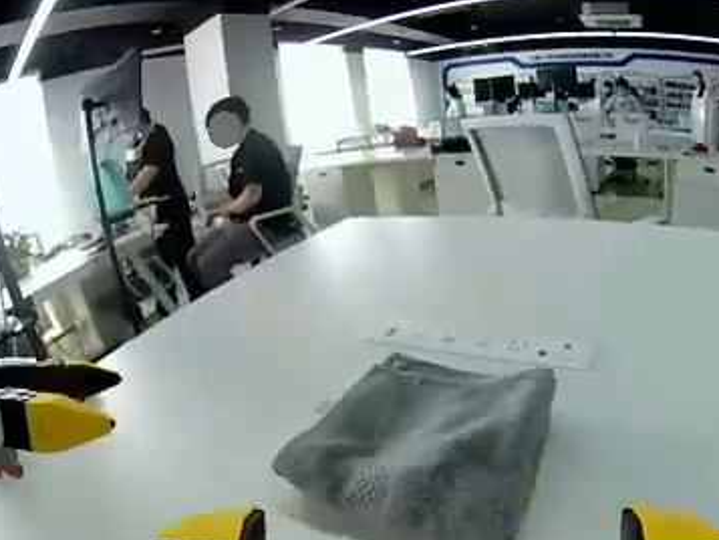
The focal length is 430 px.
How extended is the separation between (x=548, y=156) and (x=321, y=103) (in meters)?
5.106

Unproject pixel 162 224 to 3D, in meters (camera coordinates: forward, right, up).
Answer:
(2.380, -1.197, 0.298)

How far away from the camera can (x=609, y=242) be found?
73.4cm

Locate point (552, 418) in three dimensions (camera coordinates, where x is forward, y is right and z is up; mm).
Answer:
(337, 171, -131)

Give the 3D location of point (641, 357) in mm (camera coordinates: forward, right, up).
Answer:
(383, 304, -89)

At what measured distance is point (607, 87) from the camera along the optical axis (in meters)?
4.760

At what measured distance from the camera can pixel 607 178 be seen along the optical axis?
15.008ft

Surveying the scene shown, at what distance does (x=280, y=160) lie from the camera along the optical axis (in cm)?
235.1

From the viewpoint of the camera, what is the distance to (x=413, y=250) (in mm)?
868

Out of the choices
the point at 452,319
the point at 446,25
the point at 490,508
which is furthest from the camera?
the point at 446,25

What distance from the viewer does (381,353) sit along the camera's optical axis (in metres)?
0.509

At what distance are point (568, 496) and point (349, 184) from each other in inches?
125.65

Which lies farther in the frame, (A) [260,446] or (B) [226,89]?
(B) [226,89]

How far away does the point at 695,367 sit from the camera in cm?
33.9

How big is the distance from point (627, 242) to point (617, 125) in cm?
265.3

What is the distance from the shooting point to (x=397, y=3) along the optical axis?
16.669ft

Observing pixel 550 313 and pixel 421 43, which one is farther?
pixel 421 43

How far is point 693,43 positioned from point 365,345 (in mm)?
7256

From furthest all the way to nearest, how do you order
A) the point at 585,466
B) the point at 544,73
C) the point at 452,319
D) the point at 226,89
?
the point at 544,73 → the point at 226,89 → the point at 452,319 → the point at 585,466

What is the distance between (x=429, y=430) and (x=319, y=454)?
9.0 cm

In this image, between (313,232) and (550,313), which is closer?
(550,313)

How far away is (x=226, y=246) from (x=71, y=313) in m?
1.677

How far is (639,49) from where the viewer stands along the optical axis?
4893 mm
